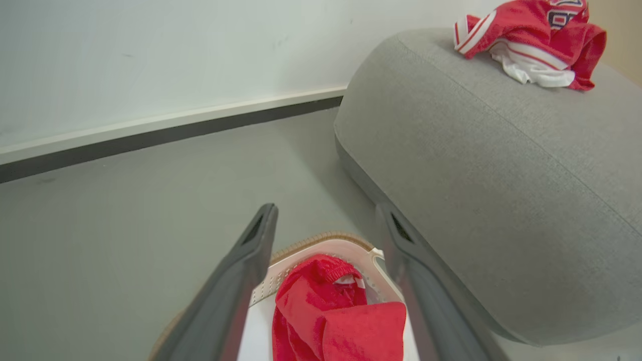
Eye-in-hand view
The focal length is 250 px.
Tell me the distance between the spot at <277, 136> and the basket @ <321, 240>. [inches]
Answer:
15.7
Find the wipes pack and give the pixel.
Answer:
not in view
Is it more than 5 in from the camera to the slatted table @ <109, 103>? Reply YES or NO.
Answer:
not in view
